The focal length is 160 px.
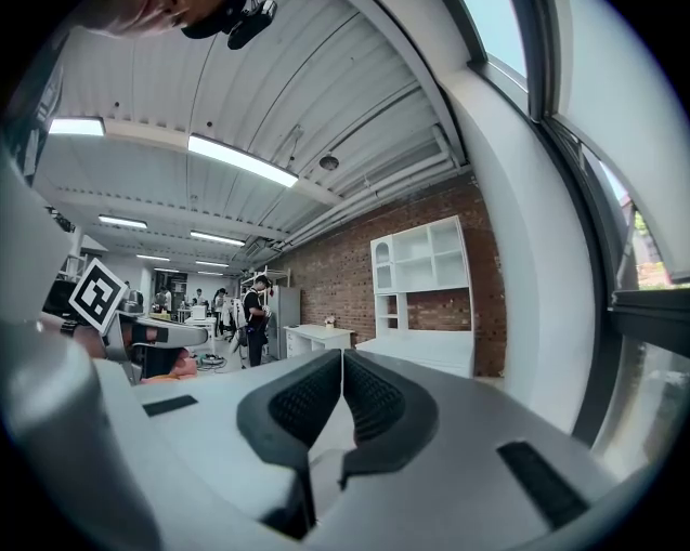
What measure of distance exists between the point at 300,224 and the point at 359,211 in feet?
5.22

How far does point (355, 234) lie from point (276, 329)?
2.30 m

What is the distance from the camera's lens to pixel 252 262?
5174 millimetres

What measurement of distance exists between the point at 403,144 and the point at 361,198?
2.808 ft

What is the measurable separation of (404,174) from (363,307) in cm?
176.6

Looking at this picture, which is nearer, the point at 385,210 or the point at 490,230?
the point at 490,230

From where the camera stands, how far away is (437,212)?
166.1 centimetres

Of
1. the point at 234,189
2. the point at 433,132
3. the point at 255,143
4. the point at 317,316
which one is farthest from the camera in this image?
the point at 317,316

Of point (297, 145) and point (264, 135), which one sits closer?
point (264, 135)

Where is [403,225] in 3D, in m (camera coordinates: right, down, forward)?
(0.742, -0.632, 1.963)

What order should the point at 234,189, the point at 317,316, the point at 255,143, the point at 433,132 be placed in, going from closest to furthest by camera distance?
the point at 433,132 → the point at 255,143 → the point at 234,189 → the point at 317,316

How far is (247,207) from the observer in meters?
2.60

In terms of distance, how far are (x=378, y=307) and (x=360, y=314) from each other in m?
0.58

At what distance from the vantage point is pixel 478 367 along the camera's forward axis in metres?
1.22

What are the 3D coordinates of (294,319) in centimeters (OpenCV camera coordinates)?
(-104.3, 91.4, 323.0)

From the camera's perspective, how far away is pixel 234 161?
3.952 feet

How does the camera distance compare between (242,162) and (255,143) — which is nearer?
(242,162)

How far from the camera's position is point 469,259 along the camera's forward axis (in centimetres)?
140.5

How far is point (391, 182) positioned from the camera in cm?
165.7

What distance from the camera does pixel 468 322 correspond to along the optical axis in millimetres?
1363

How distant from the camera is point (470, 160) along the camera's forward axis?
4.036 feet

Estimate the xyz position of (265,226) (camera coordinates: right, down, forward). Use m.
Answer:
(-1.792, -1.100, 3.422)

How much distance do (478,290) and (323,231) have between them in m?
2.56
